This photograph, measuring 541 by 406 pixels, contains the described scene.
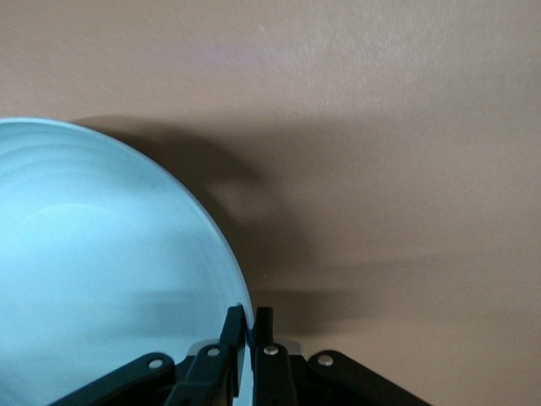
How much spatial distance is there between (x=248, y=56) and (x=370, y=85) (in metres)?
0.057

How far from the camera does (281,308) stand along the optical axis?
0.594ft

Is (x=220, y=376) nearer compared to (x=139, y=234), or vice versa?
(x=220, y=376)

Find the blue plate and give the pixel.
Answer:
[102, 263]

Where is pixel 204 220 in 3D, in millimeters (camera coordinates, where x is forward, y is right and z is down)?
(151, -31, 7)

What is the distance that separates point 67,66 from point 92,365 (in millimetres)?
170

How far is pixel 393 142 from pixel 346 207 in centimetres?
3.8

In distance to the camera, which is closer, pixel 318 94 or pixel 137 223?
pixel 318 94

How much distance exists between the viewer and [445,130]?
15.0cm

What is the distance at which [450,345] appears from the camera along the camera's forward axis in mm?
181

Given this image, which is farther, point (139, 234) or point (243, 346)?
point (139, 234)

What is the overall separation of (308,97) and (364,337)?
13.3 cm

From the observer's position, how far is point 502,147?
0.151 meters

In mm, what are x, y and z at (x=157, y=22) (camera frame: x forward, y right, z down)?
(145, -51, -81)

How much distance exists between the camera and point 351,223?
165 mm

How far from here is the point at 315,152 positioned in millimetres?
157

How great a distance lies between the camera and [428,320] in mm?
178

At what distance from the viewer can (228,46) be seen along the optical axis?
0.478 feet
